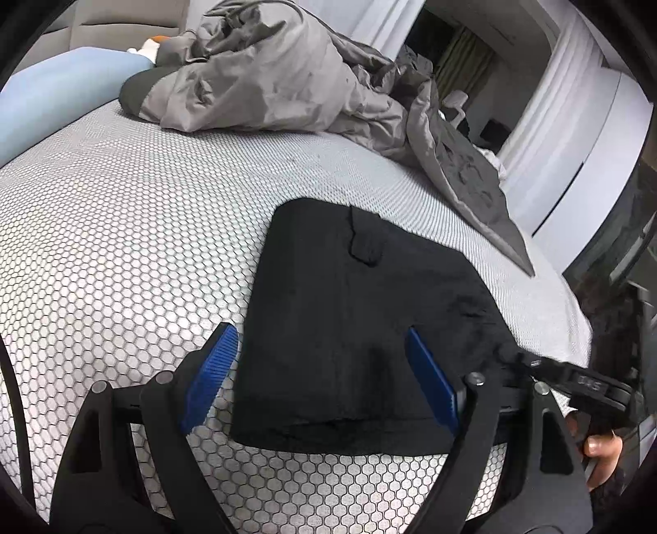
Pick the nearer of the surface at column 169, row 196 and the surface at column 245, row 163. The surface at column 169, row 196.
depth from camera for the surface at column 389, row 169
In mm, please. 685 mm.
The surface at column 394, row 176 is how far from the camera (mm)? 649 mm.
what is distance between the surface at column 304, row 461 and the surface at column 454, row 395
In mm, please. 116 mm.
